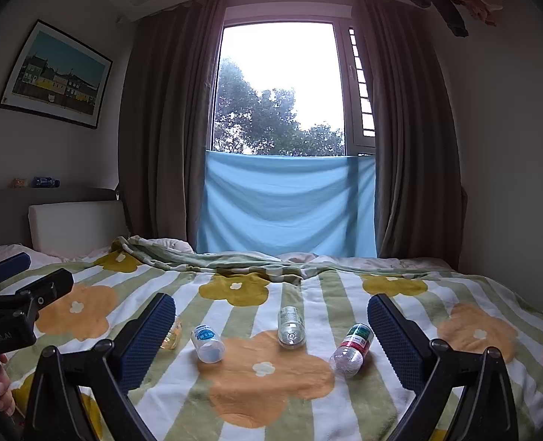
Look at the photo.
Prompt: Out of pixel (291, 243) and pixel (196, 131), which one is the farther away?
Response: pixel (291, 243)

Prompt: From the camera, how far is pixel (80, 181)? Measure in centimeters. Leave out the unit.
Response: 92.3

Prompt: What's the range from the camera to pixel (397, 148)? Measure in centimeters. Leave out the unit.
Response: 104.9

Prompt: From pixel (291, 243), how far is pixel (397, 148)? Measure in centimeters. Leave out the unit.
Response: 81.6

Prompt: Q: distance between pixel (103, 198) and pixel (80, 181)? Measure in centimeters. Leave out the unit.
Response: 17.8

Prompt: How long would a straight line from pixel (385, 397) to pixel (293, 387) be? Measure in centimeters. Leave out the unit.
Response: 16.5

